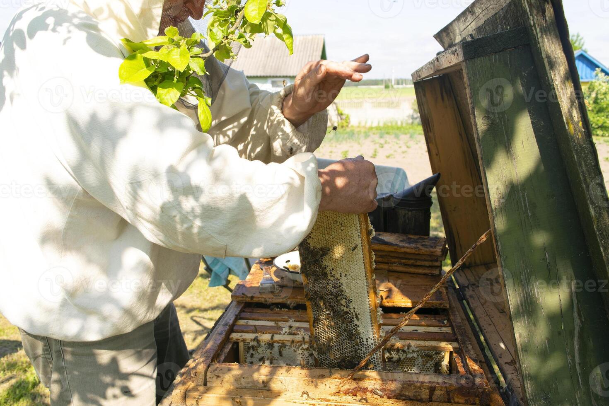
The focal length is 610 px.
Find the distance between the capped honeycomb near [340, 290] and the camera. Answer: approx. 125.3 cm
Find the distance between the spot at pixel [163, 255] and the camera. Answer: approx. 117.2 cm
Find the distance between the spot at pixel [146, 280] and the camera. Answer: approx. 112.8 cm
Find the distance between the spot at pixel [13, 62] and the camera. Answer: approx. 105.3 cm
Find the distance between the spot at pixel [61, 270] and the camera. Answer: approx. 108.4 cm
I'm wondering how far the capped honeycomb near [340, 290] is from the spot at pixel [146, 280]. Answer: approx. 38.9 cm
